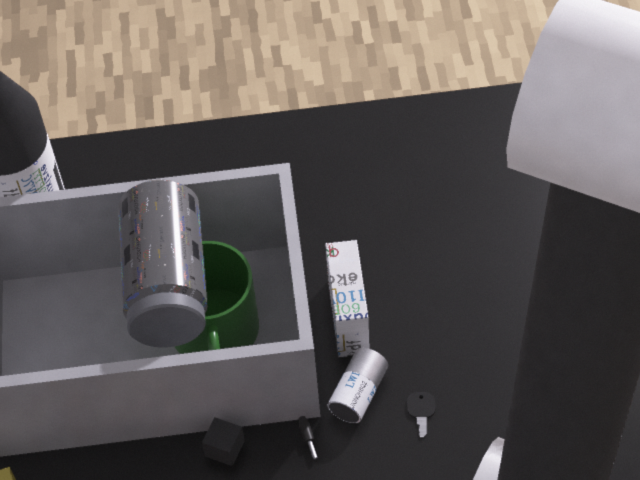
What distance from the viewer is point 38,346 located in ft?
4.52

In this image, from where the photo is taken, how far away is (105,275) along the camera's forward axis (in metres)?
1.42

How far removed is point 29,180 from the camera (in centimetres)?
132.6

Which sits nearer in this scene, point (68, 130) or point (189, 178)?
point (189, 178)

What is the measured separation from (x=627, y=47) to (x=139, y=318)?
61.9cm

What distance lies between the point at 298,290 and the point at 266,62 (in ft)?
5.16

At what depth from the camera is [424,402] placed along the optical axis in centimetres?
132.4

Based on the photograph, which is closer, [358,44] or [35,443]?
[35,443]

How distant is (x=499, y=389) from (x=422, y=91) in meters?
1.45

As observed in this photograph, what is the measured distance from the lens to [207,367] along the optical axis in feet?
4.04

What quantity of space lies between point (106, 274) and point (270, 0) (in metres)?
1.55

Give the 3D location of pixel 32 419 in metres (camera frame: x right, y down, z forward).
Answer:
(-0.249, 0.156, 1.268)

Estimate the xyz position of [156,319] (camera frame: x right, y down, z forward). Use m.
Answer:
(-0.138, 0.067, 1.231)

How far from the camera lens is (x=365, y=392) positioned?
1.30 m

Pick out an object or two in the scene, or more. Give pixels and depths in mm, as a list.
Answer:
- block (223, 441): 1284 mm
- jar (162, 263): 1238 mm

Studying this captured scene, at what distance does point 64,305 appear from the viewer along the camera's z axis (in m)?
1.40

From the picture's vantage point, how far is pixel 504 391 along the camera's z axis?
1.33 meters

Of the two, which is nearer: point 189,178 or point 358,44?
point 189,178
